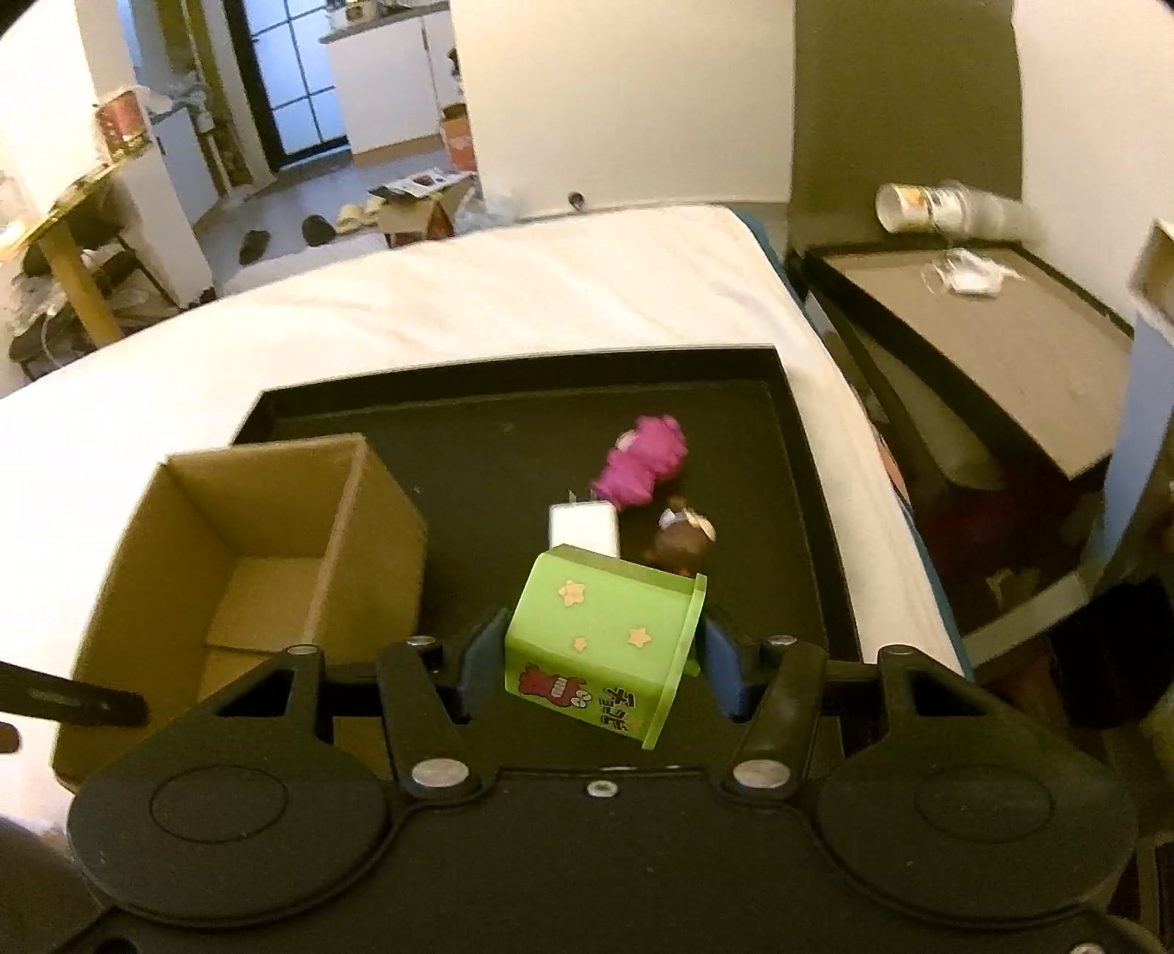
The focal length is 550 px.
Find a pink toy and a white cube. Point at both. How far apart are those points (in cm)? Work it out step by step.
Pink toy: at (646, 466), depth ≈ 31.2 cm
White cube: at (582, 529), depth ≈ 29.7 cm
Offset across the image ≈ 5.0 cm
Depth offset = 31.2 - 29.7 = 1.5 cm
Distance = √(offset across the image² + depth offset²) = √(5.0² + 1.5²) = 5.2 cm
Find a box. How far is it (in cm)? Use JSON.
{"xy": [243, 557], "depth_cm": 31.0}
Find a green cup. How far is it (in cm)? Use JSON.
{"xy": [604, 649], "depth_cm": 11.9}
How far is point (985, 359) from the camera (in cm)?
42.0
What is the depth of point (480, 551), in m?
0.315
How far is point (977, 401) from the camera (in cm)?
34.4
